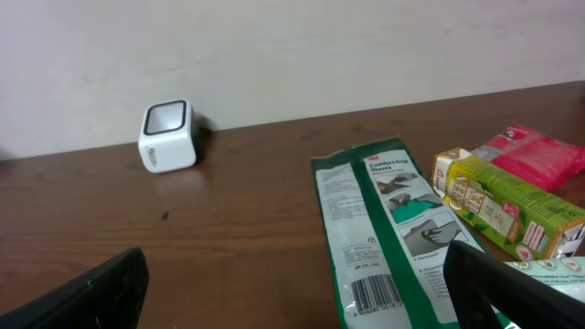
| the pink pouch sideways distance from gripper | 28.4 centimetres to the right |
| fingertips to the green-and-white package located at (x=393, y=227) | 24.0 centimetres |
| the pink pouch depth estimate | 33.0 centimetres |
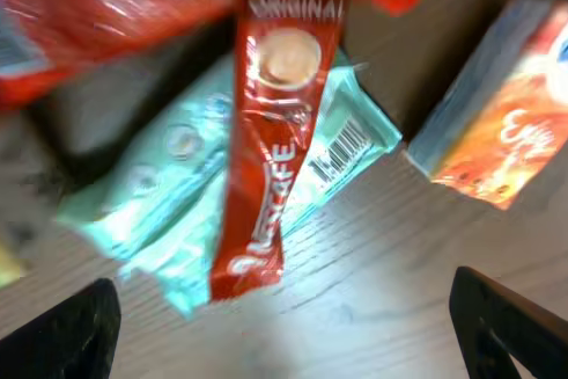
| the pale green packet located at (x=356, y=135) sideways distance from gripper | 3.1 centimetres to the right |
| fingertips to the red sachet located at (x=293, y=6) | 7.7 centimetres |
| the pale green packet located at (x=356, y=135) depth estimate | 14.6 centimetres |
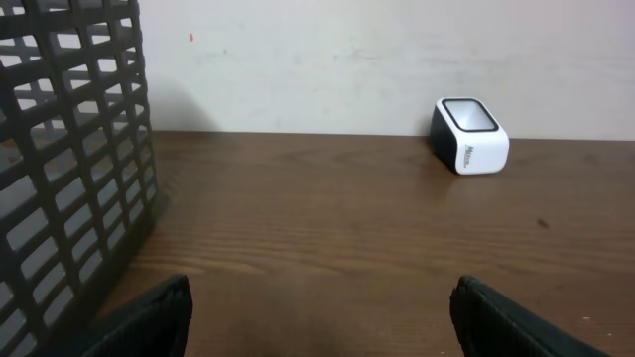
| the grey basket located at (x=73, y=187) sideways distance from gripper | 17.7 centimetres to the left |
| the grey basket depth estimate | 23.0 centimetres |
